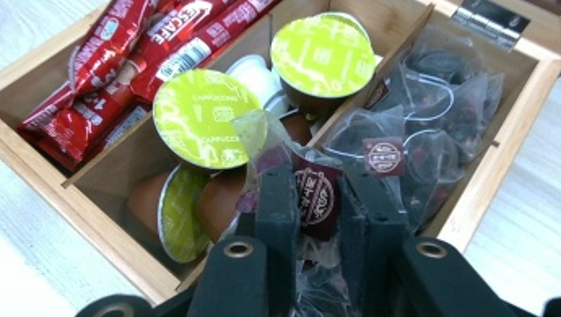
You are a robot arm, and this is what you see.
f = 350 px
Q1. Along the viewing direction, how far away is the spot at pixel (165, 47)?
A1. About 20.4 cm.

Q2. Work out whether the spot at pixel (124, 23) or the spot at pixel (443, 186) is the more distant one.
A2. The spot at pixel (124, 23).

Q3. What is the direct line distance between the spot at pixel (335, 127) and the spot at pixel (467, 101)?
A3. About 7.9 cm.

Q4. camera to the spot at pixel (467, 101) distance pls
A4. About 19.4 cm.

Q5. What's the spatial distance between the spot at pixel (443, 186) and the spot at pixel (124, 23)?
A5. About 18.6 cm.

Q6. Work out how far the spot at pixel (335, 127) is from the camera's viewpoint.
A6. About 17.7 cm.

